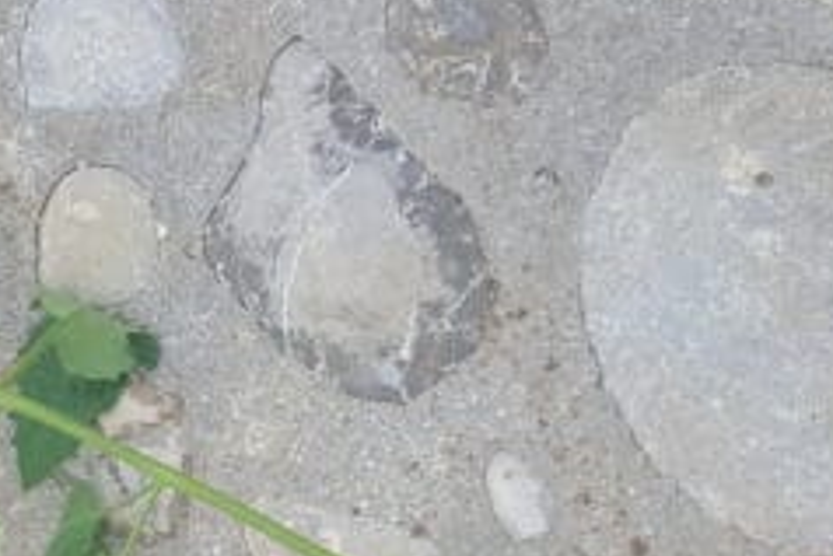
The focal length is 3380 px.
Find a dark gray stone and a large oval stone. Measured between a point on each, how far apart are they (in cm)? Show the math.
Dark gray stone: pixel (348, 239), depth ≈ 62.3 cm
Large oval stone: pixel (806, 309), depth ≈ 59.8 cm
Difference in the image plane ≈ 8.2 cm
Depth difference = 62.3 - 59.8 = 2.5 cm
Distance = √(difference in the image plane² + depth difference²) = √(8.2² + 2.5²) = 8.6 cm
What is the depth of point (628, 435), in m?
0.609
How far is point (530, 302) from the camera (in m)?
0.614
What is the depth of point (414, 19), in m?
0.621
